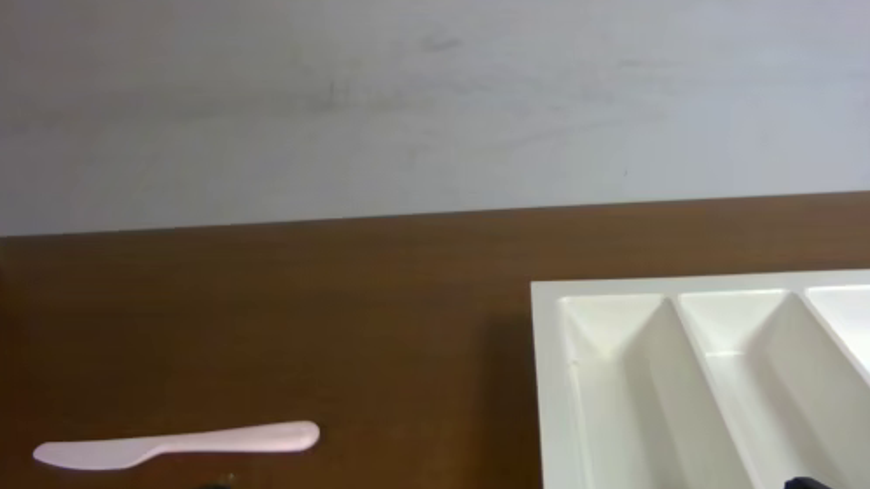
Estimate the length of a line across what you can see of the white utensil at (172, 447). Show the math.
Physical size ≈ 16.8 cm
Endpoints: (39, 459), (318, 436)
Apparent size = √((318 − 39)² + (459 − 436)²) = 280 px
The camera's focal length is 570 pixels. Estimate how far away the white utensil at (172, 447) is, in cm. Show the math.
Distance from the camera = focal length × physical size ÷ apparent size = 570 × 16.8 ÷ 280 = 34.2 cm
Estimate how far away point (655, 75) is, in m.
0.556
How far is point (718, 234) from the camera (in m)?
0.547
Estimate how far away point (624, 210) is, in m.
0.603
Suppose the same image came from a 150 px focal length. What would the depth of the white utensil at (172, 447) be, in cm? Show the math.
Distance from the camera = focal length × physical size ÷ apparent size = 150 × 16.8 ÷ 280 = 9.0 cm
